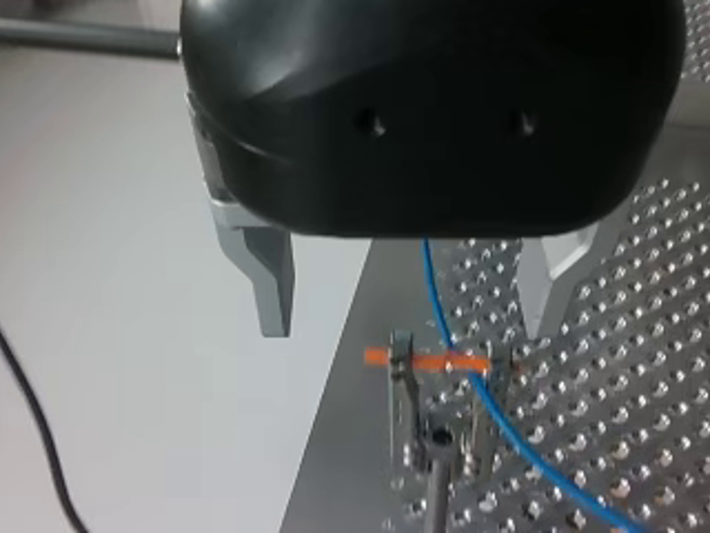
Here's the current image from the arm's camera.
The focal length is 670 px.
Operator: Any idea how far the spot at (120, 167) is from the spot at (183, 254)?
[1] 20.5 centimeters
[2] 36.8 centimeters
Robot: 2
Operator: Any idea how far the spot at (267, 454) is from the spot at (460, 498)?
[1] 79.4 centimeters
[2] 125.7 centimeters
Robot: 1
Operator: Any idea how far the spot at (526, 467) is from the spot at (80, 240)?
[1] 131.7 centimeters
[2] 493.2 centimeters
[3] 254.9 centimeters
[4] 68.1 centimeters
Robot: 1
